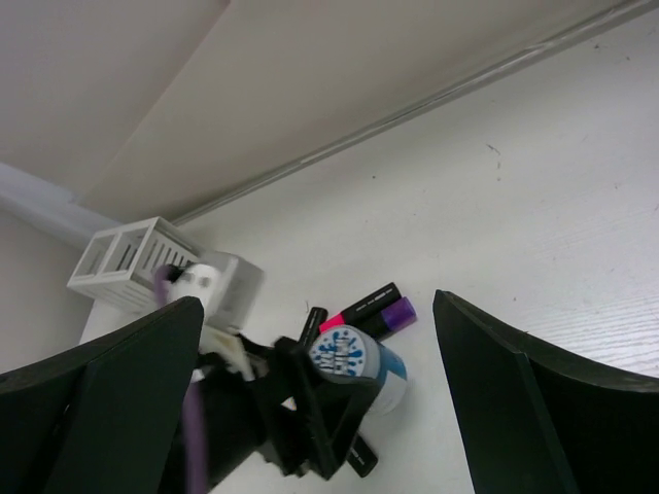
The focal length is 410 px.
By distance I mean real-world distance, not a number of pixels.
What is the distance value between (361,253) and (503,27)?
0.362 metres

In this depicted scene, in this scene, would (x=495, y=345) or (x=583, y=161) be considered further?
(x=583, y=161)

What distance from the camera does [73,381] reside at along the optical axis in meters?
0.076

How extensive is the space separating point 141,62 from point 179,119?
0.101 metres

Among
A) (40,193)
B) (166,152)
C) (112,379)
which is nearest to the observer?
(112,379)

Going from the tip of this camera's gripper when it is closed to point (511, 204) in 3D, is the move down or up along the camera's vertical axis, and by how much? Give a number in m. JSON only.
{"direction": "up", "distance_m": 0.070}

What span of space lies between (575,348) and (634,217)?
0.457 feet

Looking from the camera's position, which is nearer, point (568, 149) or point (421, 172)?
point (568, 149)

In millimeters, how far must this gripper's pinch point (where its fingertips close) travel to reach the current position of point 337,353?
198

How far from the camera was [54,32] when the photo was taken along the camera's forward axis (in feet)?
1.808

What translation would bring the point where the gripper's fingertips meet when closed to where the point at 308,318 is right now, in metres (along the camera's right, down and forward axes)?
(-0.024, 0.067, 0.363)

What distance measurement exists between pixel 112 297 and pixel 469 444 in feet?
2.223

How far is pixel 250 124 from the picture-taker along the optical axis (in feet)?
2.202

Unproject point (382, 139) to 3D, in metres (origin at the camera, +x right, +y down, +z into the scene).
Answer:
(0.078, -0.170, 0.625)

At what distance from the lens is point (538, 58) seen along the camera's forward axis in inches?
21.31

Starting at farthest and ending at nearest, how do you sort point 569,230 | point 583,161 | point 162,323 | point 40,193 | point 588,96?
point 40,193
point 588,96
point 583,161
point 569,230
point 162,323

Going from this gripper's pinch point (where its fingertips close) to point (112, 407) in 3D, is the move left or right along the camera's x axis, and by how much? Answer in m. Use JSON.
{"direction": "left", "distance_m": 0.043}

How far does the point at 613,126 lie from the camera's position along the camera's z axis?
1.422ft

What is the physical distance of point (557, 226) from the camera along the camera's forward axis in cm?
41.2

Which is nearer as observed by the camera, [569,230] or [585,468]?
[585,468]

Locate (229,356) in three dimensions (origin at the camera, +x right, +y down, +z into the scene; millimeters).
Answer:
(-59, 62, 235)

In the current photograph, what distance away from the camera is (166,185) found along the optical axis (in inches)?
32.18

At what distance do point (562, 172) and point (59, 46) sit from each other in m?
0.681

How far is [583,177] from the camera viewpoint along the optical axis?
0.423 metres

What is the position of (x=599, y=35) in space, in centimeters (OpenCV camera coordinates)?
(33.6, -26.9, 50.4)

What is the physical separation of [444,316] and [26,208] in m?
1.001

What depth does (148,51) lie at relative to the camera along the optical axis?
573 millimetres
